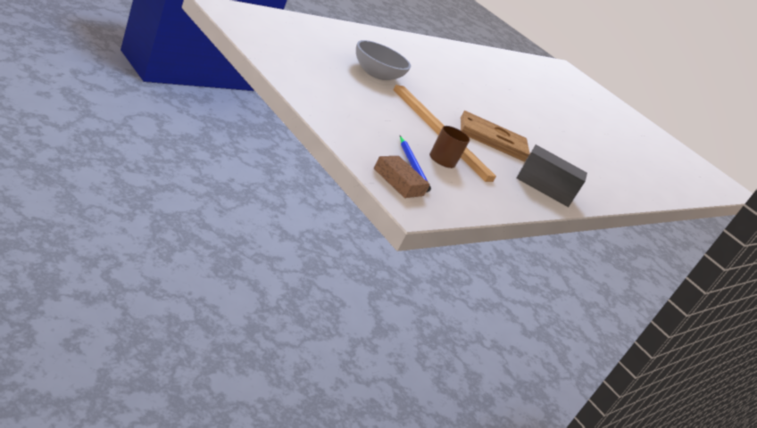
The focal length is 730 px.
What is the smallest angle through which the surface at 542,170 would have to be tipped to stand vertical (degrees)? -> Approx. 0°
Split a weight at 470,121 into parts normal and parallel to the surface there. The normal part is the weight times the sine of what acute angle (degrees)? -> Approx. 89°
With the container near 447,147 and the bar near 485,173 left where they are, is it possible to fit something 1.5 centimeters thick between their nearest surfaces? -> Yes
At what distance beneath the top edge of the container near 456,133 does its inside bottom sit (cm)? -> Approx. 4.2 centimeters
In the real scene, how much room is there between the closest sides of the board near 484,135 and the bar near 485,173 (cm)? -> Approx. 4.2 centimeters
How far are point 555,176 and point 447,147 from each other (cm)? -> Approx. 18.9 centimeters
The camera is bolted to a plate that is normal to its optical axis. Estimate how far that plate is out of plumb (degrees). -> Approx. 28°
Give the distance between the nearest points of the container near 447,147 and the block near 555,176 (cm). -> Approx. 11.3 centimeters
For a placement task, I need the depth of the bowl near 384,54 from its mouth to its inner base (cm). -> Approx. 3.4 centimeters
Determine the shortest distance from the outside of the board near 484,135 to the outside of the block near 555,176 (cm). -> Approx. 4.1 centimeters
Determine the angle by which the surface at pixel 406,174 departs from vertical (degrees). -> Approx. 89°
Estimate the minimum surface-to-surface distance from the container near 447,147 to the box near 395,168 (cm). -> Approx. 9.8 centimeters
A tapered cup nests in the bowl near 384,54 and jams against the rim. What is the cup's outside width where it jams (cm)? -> Approx. 9.3 centimeters
